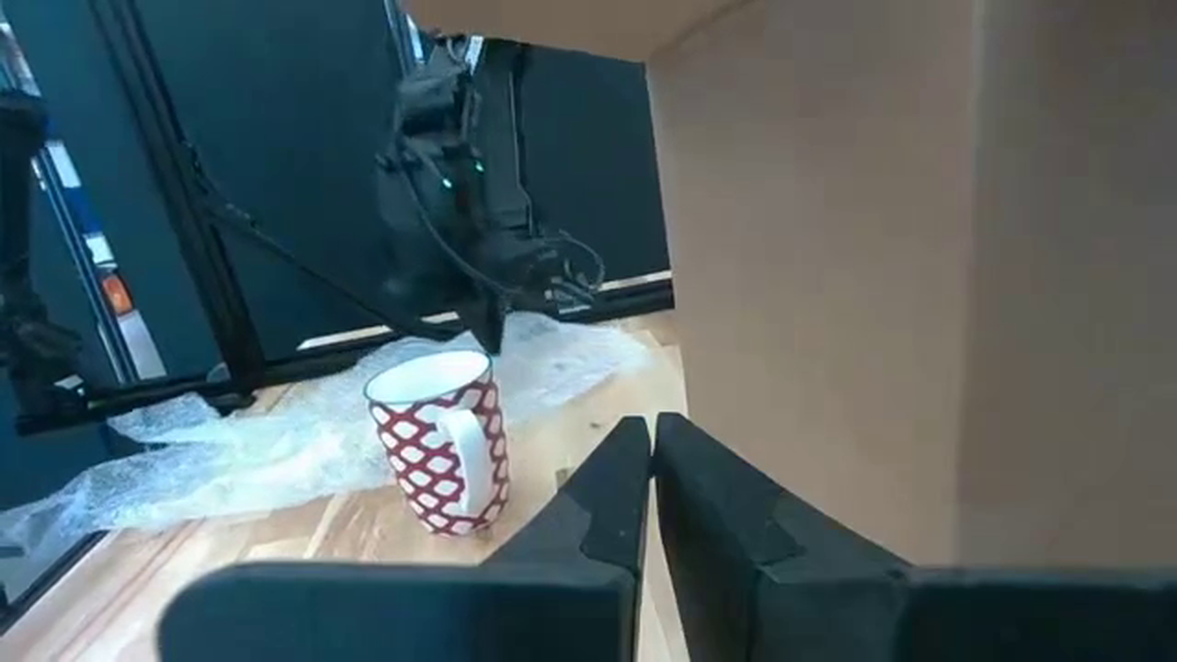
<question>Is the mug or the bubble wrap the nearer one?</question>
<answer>the mug</answer>
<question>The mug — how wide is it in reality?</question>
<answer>3.0 in</answer>
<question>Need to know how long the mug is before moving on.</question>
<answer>5.2 in</answer>
